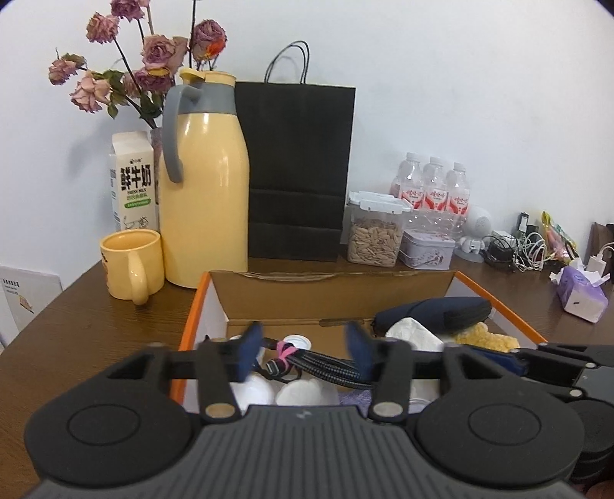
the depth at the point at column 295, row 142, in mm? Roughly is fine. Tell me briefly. Close to 473 mm.
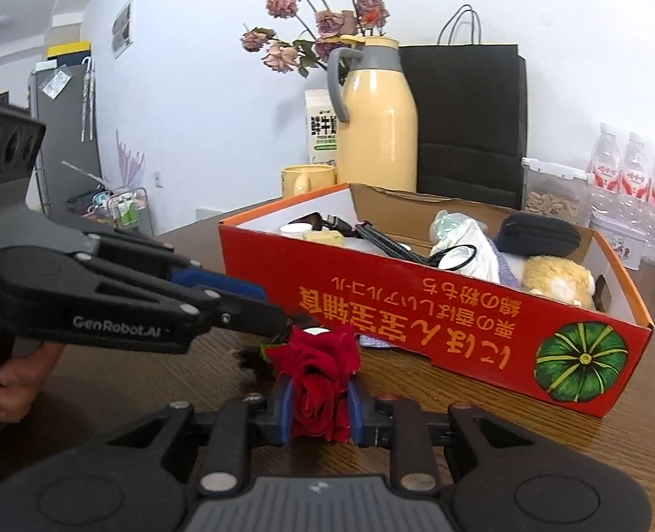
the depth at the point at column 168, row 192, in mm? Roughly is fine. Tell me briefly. Close to 1534 mm.
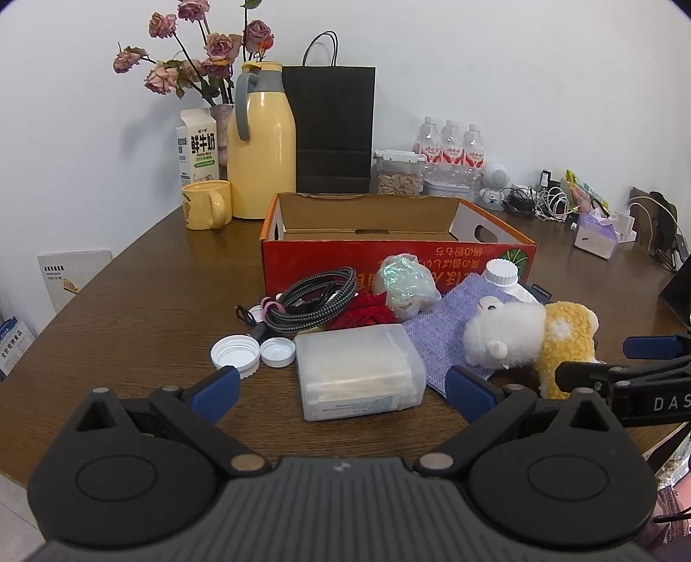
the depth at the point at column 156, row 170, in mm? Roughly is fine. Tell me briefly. Close to 757 mm.
